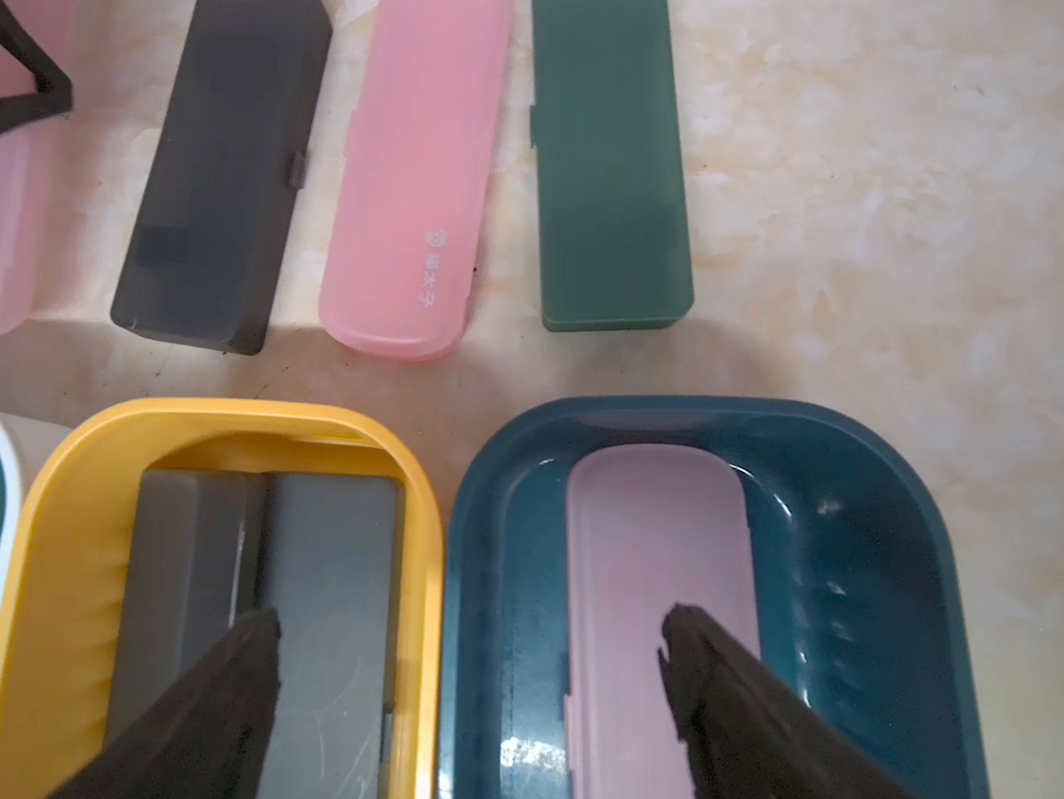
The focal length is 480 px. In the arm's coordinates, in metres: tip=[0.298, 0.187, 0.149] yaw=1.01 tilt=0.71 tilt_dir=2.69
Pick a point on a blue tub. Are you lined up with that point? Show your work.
Blue tub: at (856, 585)
Going straight down, the gripper lands at: (502, 571)
Offset right in the picture ≈ 0.137 m
Offset up in the picture ≈ 0.001 m
Picture right, in the arm's axes = (cos(yaw), sin(yaw)) = (cos(1.01), sin(1.01)) = (0.532, 0.847)
Picture up, in the arm's axes = (-sin(yaw), cos(yaw)) = (-0.847, 0.532)
Move = offset right * picture right + offset up * picture up = 0.137 * (0.532, 0.847) + 0.001 * (-0.847, 0.532) = (0.072, 0.117) m
New position = tip + move = (0.298, 0.187) + (0.072, 0.117) = (0.370, 0.304) m
Distance to move = sqrt(0.072^2 + 0.117^2) = 0.137 m
Lined up (within 0.02 m)? 0.137 >= 0.02, so no
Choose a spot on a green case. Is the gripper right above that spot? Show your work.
Green case: at (605, 114)
Going straight down, the gripper lands at: (502, 571)
Offset right in the picture ≈ 0.055 m
Offset up in the picture ≈ 0.210 m
Picture right, in the arm's axes = (cos(yaw), sin(yaw)) = (cos(1.01), sin(1.01)) = (0.532, 0.847)
Picture up, in the arm's axes = (-sin(yaw), cos(yaw)) = (-0.847, 0.532)
Move = offset right * picture right + offset up * picture up = 0.055 * (0.532, 0.847) + 0.210 * (-0.847, 0.532) = (-0.149, 0.158) m
New position = tip + move = (0.298, 0.187) + (-0.149, 0.158) = (0.149, 0.345) m
Distance to move = sqrt((-0.149)^2 + 0.158^2) = 0.217 m
Lined up (within 0.02 m)? 0.217 >= 0.02, so no
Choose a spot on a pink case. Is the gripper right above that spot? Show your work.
Pink case: at (425, 120)
Going straight down, the gripper lands at: (502, 571)
Offset right in the picture ≈ -0.040 m
Offset up in the picture ≈ 0.218 m
Picture right, in the arm's axes = (cos(yaw), sin(yaw)) = (cos(1.01), sin(1.01)) = (0.532, 0.847)
Picture up, in the arm's axes = (-sin(yaw), cos(yaw)) = (-0.847, 0.532)
Move = offset right * picture right + offset up * picture up = -0.040 * (0.532, 0.847) + 0.218 * (-0.847, 0.532) = (-0.206, 0.082) m
New position = tip + move = (0.298, 0.187) + (-0.206, 0.082) = (0.092, 0.269) m
Distance to move = sqrt((-0.206)^2 + 0.082^2) = 0.222 m
Lined up (within 0.02 m)? 0.222 >= 0.02, so no
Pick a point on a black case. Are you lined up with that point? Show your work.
Black case: at (207, 244)
Going straight down, the gripper lands at: (502, 571)
Offset right in the picture ≈ -0.152 m
Offset up in the picture ≈ 0.149 m
Picture right, in the arm's axes = (cos(yaw), sin(yaw)) = (cos(1.01), sin(1.01)) = (0.532, 0.847)
Picture up, in the arm's axes = (-sin(yaw), cos(yaw)) = (-0.847, 0.532)
Move = offset right * picture right + offset up * picture up = -0.152 * (0.532, 0.847) + 0.149 * (-0.847, 0.532) = (-0.207, -0.049) m
New position = tip + move = (0.298, 0.187) + (-0.207, -0.049) = (0.091, 0.138) m
Distance to move = sqrt((-0.207)^2 + (-0.049)^2) = 0.213 m
Lined up (within 0.02 m)? 0.213 >= 0.02, so no
